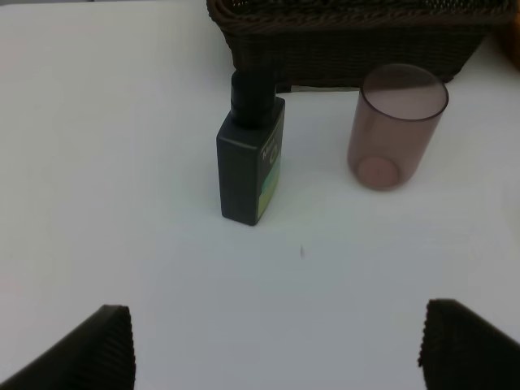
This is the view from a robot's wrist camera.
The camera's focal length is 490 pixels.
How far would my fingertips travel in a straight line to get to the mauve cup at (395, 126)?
Approximately 28.4 cm
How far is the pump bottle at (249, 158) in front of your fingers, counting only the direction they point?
Approximately 22.8 cm
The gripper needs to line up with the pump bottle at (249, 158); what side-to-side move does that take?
Left by 1.2 cm
